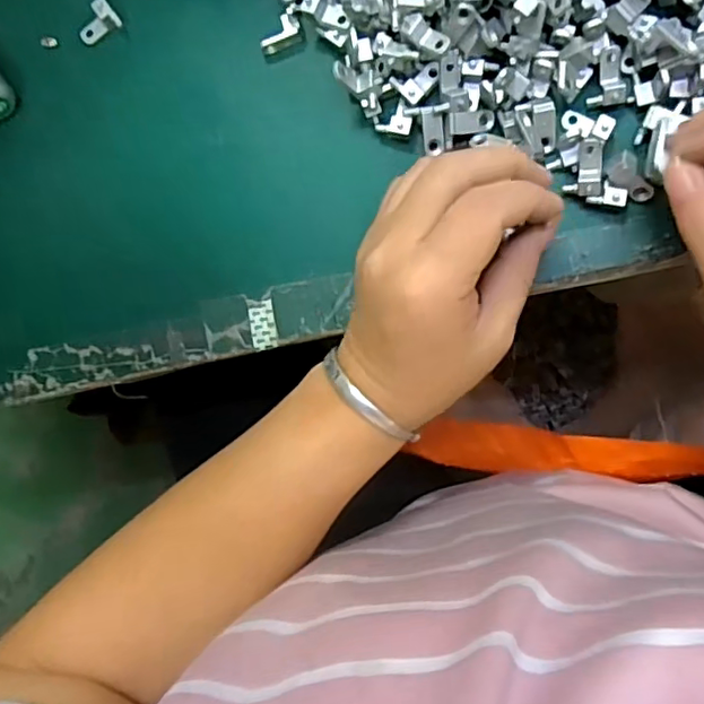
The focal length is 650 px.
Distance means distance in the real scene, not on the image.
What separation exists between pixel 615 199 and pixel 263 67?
18.3 cm

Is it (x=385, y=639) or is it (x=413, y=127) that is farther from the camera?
(x=413, y=127)

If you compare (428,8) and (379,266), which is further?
(428,8)

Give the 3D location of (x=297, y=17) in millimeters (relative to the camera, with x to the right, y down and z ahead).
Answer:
(-25, -162, 315)

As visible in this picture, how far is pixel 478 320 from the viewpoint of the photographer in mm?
256

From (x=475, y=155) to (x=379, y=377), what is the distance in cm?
9.4

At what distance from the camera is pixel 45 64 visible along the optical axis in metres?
0.349

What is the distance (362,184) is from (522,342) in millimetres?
526

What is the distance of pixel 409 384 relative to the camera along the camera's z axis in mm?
258

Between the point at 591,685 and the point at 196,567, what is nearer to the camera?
the point at 591,685

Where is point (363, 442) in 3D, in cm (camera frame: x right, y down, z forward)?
(0.6, 3.8, 27.5)

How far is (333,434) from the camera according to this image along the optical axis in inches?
10.72

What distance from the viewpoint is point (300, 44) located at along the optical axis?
0.322m

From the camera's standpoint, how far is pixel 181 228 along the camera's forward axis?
340mm

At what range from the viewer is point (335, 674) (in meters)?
0.205

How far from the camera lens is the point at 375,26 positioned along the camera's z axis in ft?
1.002

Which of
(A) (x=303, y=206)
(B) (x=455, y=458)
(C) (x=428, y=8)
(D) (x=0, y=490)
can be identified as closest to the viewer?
(C) (x=428, y=8)

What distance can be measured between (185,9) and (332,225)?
0.136m

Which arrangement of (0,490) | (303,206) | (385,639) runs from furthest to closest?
(0,490) > (303,206) > (385,639)

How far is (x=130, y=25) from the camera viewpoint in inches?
13.43

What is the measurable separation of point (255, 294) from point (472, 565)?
0.167 meters

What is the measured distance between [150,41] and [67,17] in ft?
0.153

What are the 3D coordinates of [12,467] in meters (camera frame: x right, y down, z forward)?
(-0.603, 0.206, 1.190)
